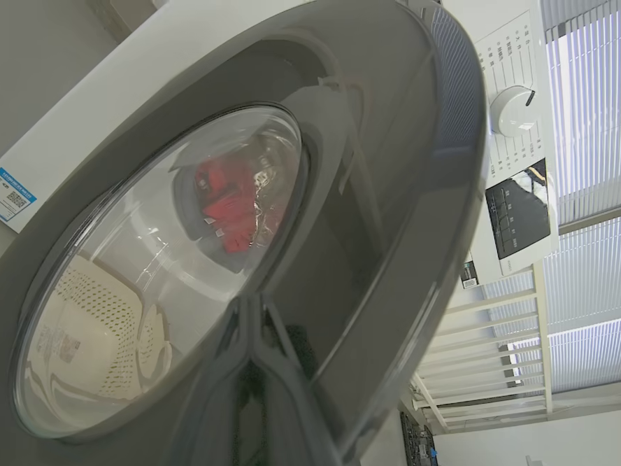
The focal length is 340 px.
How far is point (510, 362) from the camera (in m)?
1.706
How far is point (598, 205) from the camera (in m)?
1.226
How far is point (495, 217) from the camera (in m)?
0.461
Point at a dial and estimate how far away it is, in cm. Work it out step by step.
Pixel: (512, 111)
Edge pixels: (511, 87), (515, 136)
Apparent span = √((515 - 511)² + (136 - 87)²) = 49 px
Actual span ≈ 5.4 cm
Depth = focal length · actual span / apparent span = 340 · 5.4 / 49 = 37.5 cm
